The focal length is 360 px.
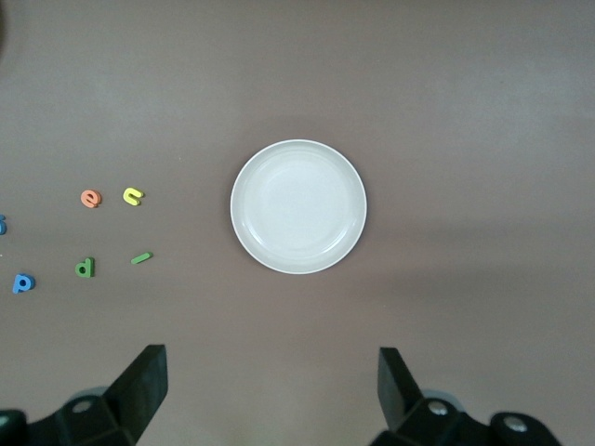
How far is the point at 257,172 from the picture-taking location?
0.53m

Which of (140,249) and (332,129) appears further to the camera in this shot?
(140,249)

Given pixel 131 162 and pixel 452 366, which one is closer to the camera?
pixel 131 162

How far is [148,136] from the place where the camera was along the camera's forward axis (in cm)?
52.9

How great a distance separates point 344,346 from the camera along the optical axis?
59.1cm

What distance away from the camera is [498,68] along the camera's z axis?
50.9 cm

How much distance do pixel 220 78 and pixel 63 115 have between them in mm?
240

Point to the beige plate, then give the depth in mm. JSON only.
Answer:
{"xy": [297, 205], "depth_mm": 544}

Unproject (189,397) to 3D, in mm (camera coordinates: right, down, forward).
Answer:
(-190, 297, 613)

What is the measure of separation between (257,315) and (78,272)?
28.8 centimetres

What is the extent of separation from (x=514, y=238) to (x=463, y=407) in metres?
0.30

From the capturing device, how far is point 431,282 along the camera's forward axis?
22.40 inches

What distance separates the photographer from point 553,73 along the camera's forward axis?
20.06 inches

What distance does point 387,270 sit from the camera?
22.30 inches

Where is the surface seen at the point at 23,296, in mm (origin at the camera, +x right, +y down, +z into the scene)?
(-449, 118, 579)

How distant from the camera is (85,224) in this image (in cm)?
55.5

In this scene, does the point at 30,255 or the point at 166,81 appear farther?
the point at 30,255

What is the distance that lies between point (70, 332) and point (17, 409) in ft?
0.58
